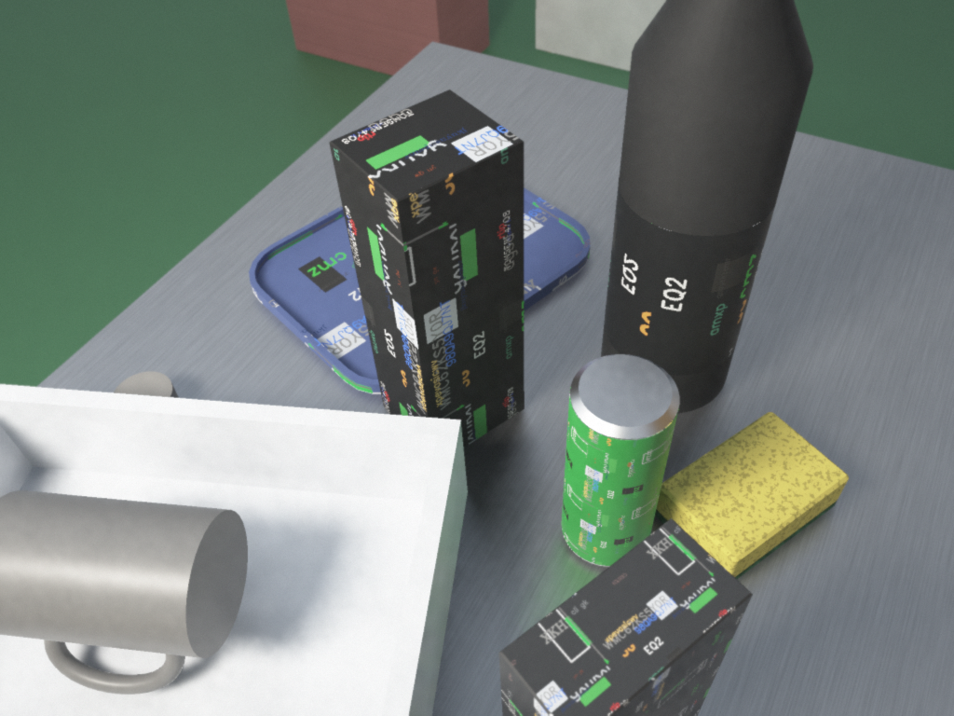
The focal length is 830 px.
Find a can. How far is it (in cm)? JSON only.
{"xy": [616, 454], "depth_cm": 40.0}
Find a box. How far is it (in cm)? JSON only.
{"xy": [440, 259], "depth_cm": 42.2}
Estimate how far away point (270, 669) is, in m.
0.454
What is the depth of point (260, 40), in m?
2.253
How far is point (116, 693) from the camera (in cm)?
44.3
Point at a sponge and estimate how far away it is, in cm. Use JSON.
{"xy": [752, 493], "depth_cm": 48.0}
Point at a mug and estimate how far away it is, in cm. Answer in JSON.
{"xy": [119, 581], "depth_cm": 39.0}
